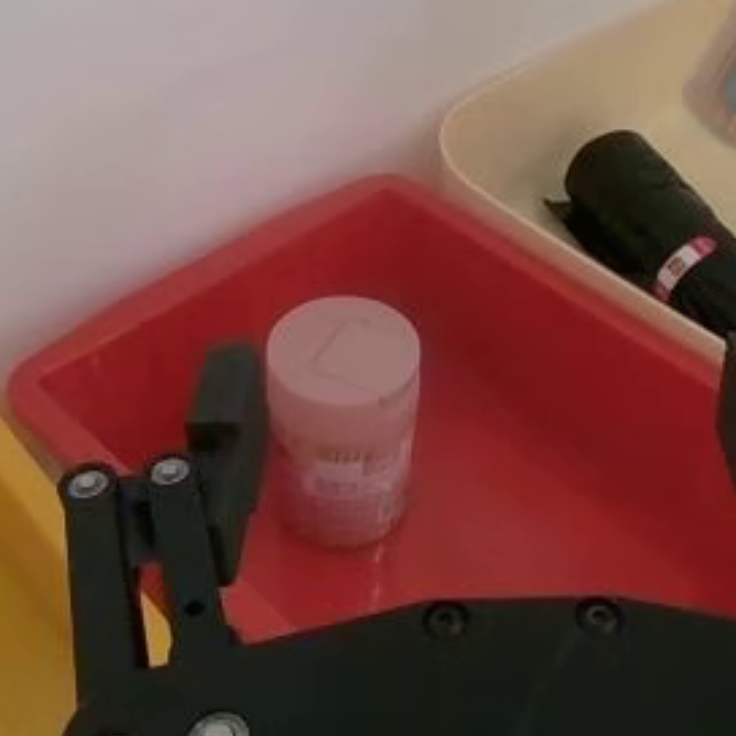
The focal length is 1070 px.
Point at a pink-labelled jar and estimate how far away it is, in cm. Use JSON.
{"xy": [345, 415], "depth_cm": 33.4}
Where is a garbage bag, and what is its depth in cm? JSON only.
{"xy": [713, 266], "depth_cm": 46.1}
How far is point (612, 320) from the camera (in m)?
0.38
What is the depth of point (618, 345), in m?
0.38
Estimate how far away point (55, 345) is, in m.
0.36
